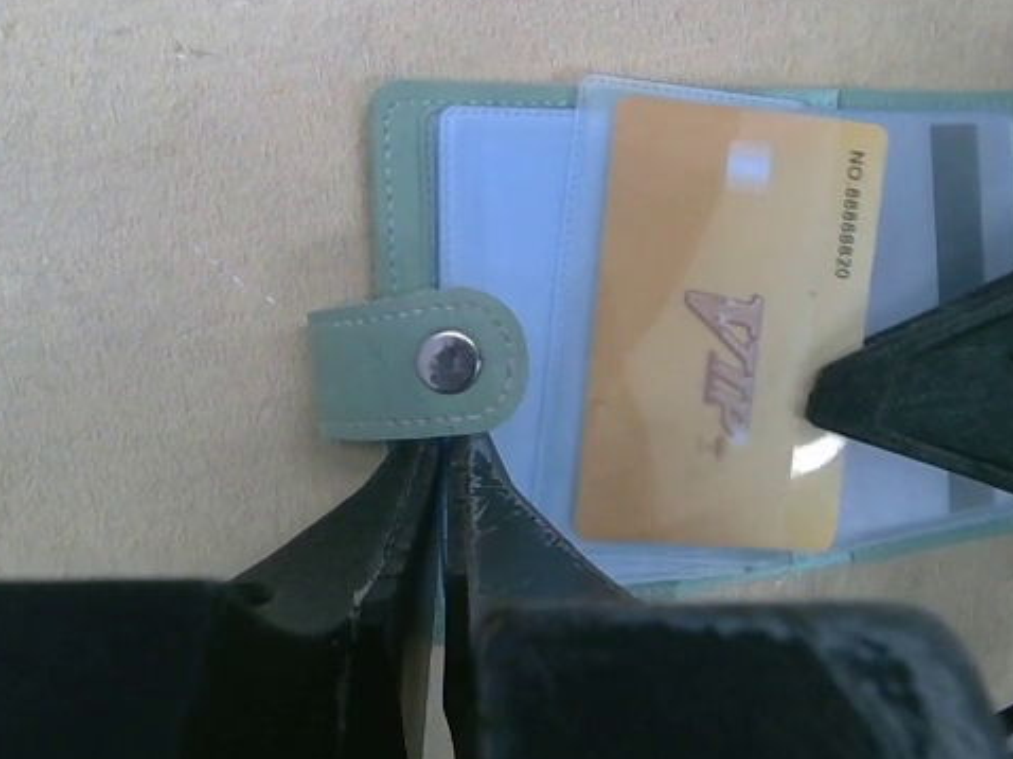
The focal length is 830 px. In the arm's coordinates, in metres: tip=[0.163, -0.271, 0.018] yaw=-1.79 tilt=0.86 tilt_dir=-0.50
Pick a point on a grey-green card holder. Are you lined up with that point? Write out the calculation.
Grey-green card holder: pixel (407, 134)
Where the gripper would land if lowered straight down: (436, 431)
Error right in the image ≈ -0.006 m
Error up in the image ≈ 0.055 m
Image right, in the arm's axes = (cos(yaw), sin(yaw)) = (cos(-1.79), sin(-1.79)) = (-0.217, -0.976)
Image up, in the arm's axes = (-sin(yaw), cos(yaw)) = (0.976, -0.217)
Move = error right × image right + error up × image up = -0.006 × (-0.217, -0.976) + 0.055 × (0.976, -0.217) = (0.055, -0.006) m
New position = tip + move = (0.163, -0.271) + (0.055, -0.006) = (0.218, -0.277) m
Distance to move = √(0.055² + (-0.006)²) = 0.055 m
Lined up (within 0.02 m)? 0.055 ≥ 0.02, so no
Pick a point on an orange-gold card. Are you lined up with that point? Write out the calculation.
Orange-gold card: pixel (715, 357)
Where the gripper would land if lowered straight down: (436, 431)
Error right in the image ≈ 0.053 m
Error up in the image ≈ 0.014 m
Image right, in the arm's axes = (cos(yaw), sin(yaw)) = (cos(-1.79), sin(-1.79)) = (-0.217, -0.976)
Image up, in the arm's axes = (-sin(yaw), cos(yaw)) = (0.976, -0.217)
Move = error right × image right + error up × image up = 0.053 × (-0.217, -0.976) + 0.014 × (0.976, -0.217) = (0.002, -0.055) m
New position = tip + move = (0.163, -0.271) + (0.002, -0.055) = (0.165, -0.326) m
Distance to move = √(0.002² + (-0.055)²) = 0.055 m
Lined up (within 0.02 m)? 0.055 ≥ 0.02, so no
